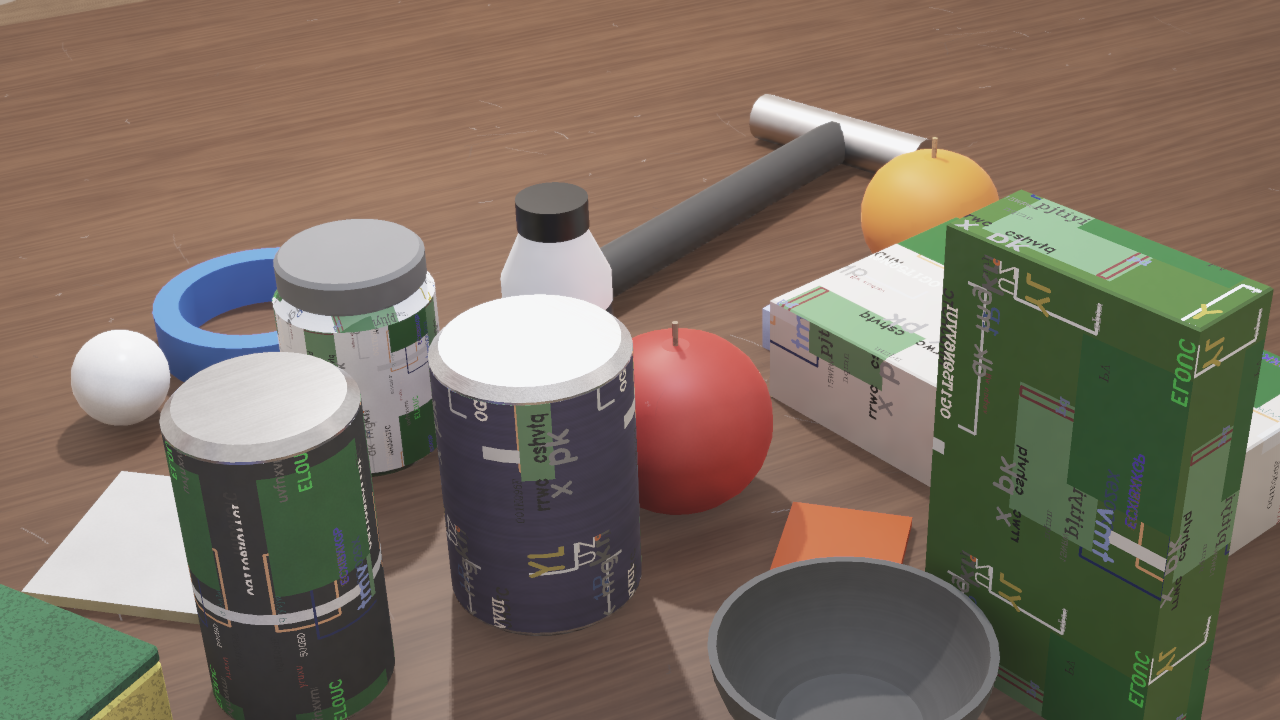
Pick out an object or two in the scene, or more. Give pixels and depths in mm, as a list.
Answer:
- ball (120, 377): 786 mm
- box (1090, 454): 565 mm

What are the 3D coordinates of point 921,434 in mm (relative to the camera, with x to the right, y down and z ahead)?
(116, 31, 742)

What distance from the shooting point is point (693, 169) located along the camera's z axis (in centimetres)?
102.7

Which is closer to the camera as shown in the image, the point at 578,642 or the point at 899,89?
the point at 578,642

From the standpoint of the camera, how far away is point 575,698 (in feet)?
2.118

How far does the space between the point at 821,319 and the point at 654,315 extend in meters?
0.131

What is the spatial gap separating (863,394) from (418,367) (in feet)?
0.616

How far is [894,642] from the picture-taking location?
0.645 meters

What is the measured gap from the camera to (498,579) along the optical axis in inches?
26.02

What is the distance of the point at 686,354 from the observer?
2.331 feet

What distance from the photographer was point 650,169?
3.377 ft

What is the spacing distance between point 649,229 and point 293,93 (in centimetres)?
34.3

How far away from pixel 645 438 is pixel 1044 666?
0.575ft

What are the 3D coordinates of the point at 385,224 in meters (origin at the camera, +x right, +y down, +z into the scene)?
(-0.108, -0.058, 0.765)

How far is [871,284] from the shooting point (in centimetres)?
79.9

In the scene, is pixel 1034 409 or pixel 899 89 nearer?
pixel 1034 409

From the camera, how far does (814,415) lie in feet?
2.606

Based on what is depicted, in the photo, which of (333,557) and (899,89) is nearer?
(333,557)
